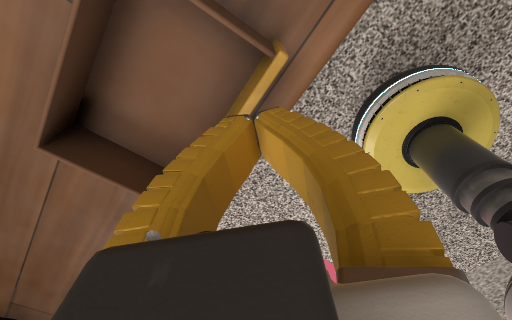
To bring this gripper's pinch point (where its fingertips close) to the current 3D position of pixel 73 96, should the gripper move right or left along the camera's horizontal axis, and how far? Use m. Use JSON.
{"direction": "left", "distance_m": 0.149}

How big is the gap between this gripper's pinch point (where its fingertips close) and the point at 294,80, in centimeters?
9.6

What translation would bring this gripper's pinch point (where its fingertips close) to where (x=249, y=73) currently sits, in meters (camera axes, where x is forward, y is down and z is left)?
(0.064, -0.057, 0.006)

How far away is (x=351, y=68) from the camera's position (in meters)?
1.073

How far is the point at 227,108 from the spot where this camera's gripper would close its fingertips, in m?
0.089

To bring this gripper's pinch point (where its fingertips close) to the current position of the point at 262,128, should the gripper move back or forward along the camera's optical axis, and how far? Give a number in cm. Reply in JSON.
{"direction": "back", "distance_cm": 2.2}

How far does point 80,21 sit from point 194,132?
11.8cm

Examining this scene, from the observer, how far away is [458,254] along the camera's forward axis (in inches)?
63.86

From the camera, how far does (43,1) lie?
0.688 ft

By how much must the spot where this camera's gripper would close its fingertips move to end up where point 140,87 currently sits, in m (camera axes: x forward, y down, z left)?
(0.069, -0.047, 0.101)

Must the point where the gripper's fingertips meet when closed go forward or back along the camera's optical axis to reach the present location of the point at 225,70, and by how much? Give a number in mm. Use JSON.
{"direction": "forward", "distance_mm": 62}

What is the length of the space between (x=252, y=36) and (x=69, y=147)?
6.93 inches

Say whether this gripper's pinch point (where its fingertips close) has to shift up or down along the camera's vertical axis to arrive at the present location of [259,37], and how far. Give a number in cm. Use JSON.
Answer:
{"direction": "up", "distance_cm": 7.1}

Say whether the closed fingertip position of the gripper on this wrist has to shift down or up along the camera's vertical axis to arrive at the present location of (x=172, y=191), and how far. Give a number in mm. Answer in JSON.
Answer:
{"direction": "down", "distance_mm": 28}

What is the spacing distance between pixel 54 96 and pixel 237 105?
13.0cm

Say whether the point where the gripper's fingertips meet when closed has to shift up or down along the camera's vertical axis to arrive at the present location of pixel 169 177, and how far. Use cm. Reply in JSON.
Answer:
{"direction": "down", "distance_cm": 2.3}

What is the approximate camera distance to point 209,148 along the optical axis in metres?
0.130

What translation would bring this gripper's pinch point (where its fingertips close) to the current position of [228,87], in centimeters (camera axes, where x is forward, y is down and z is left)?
(7.0, -4.7, 2.5)

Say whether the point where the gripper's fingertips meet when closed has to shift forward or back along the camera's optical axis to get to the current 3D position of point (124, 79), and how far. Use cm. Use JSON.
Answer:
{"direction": "forward", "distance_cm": 6.6}

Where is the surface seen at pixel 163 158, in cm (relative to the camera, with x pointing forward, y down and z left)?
(27.4, -0.2, 9.2)
